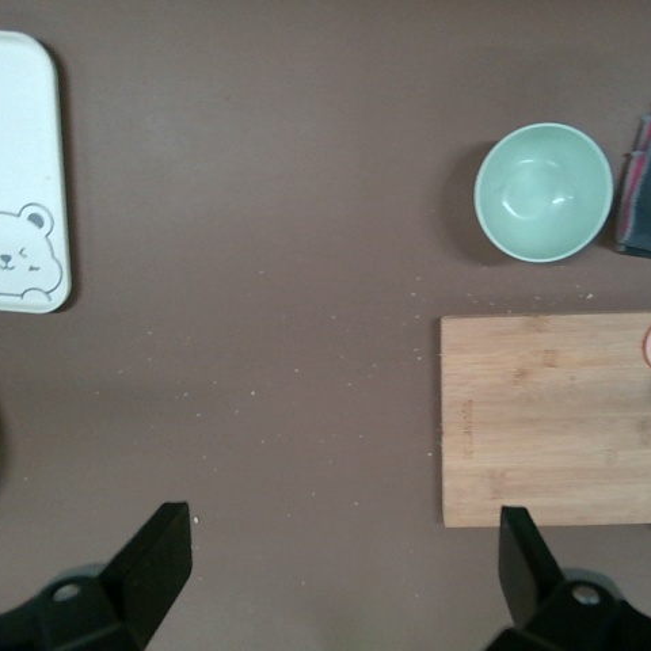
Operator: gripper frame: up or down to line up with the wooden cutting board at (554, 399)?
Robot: It's down.
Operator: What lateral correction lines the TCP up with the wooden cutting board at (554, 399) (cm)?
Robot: 19.0 cm to the right, approximately.
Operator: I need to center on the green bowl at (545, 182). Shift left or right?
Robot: Looks like right.
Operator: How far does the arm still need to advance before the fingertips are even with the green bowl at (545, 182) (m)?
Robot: The green bowl at (545, 182) is 0.347 m ahead.
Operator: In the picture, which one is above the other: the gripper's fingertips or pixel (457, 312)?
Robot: In the picture, pixel (457, 312) is above the gripper's fingertips.
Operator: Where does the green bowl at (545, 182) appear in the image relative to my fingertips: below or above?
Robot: In the image, the green bowl at (545, 182) is above the fingertips.
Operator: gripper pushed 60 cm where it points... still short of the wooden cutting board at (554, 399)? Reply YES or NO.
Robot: NO.
